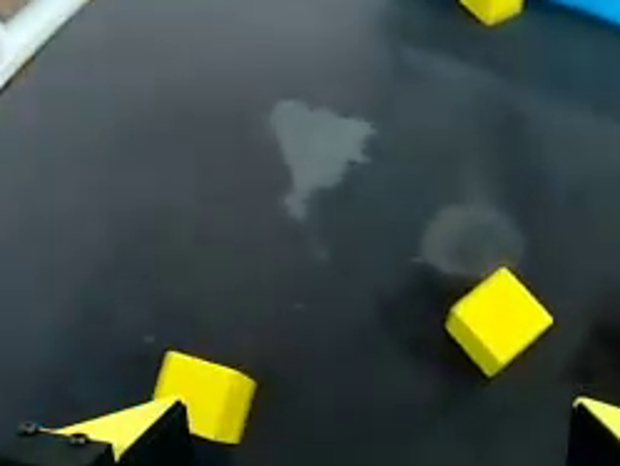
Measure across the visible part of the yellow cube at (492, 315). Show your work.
Real size ≈ 3.3 cm
Endpoints: (471, 290), (523, 350)
Size in the image = sqrt((523 - 471)^2 + (350 - 290)^2) = 79 px
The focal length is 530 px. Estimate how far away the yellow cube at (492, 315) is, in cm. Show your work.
Depth = focal length * real size / size in the image = 530 * 3.3 / 79 = 22.1 cm
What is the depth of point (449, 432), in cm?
21.2
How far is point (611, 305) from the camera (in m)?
0.23
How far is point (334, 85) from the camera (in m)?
0.30
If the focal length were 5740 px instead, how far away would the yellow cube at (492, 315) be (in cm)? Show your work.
Depth = focal length * real size / size in the image = 5740 * 3.3 / 79 = 239.8 cm
